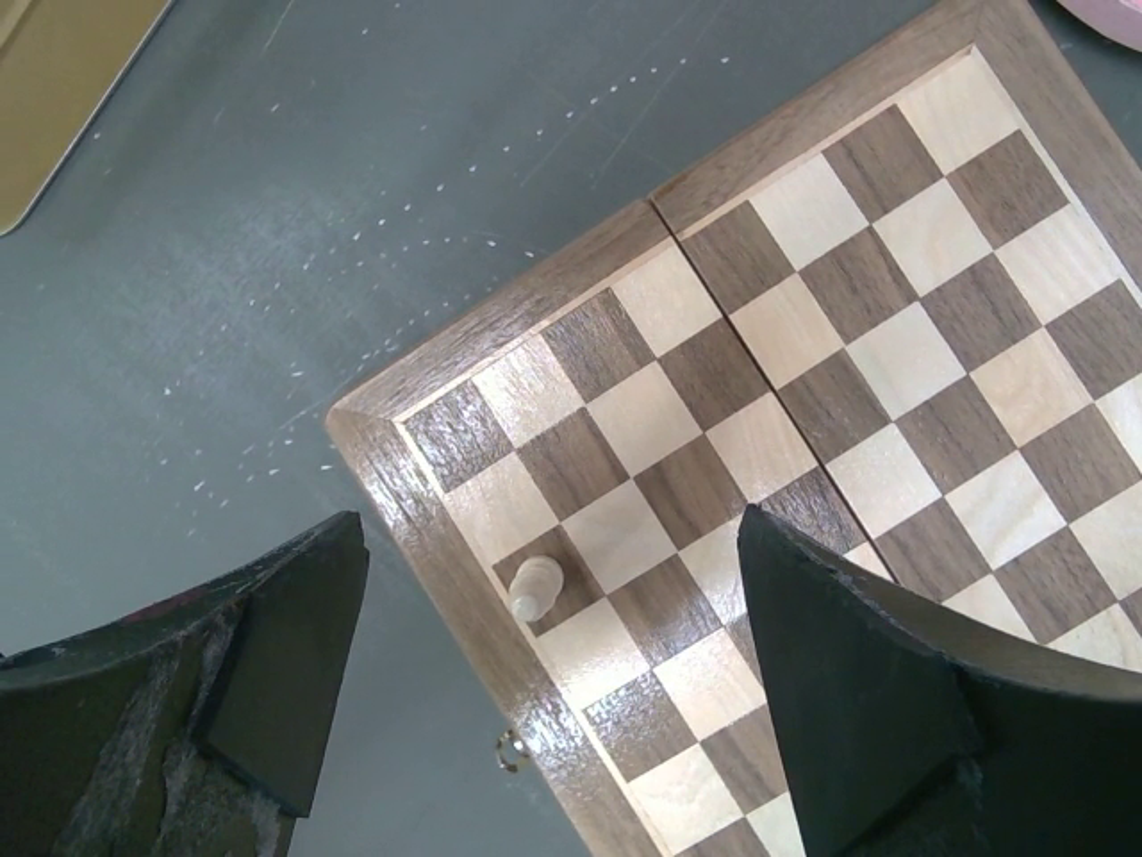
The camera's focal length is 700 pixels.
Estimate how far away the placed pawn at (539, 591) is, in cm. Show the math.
True span ≈ 1.5 cm
Endpoints: (514, 579), (555, 599)
Apparent span = √((555 - 514)² + (599 - 579)²) = 46 px
Distance = focal length · true span / apparent span = 700 · 1.5 / 46 = 22.8 cm
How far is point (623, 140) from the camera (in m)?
0.272
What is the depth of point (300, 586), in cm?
11.1
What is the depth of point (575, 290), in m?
0.248
